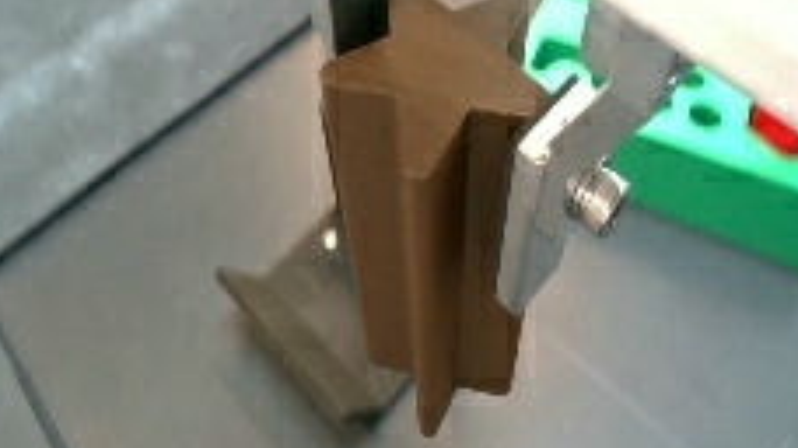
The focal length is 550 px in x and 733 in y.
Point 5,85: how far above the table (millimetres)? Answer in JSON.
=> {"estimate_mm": 61}
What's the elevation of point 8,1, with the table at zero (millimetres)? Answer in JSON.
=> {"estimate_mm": 89}
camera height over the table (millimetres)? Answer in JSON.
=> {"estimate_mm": 297}
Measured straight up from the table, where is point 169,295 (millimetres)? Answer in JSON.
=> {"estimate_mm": 0}
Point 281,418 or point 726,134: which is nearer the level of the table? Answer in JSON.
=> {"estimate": "point 281,418"}
